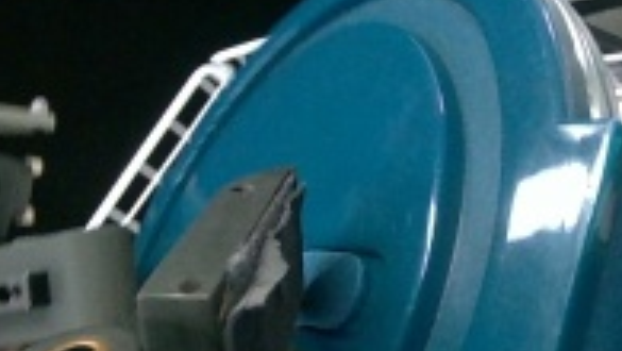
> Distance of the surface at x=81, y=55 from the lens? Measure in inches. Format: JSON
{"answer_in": 40.6}
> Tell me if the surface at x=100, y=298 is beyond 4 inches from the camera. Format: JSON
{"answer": true}
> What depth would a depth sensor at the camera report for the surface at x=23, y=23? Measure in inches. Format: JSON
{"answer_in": 39.3}
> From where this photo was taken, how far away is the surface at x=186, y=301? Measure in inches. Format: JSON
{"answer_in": 2.9}
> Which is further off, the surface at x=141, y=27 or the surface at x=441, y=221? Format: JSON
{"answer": "surface at x=141, y=27"}
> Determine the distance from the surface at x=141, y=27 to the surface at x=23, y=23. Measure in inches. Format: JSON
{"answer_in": 6.0}
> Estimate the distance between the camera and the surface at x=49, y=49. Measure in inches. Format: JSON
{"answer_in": 39.9}
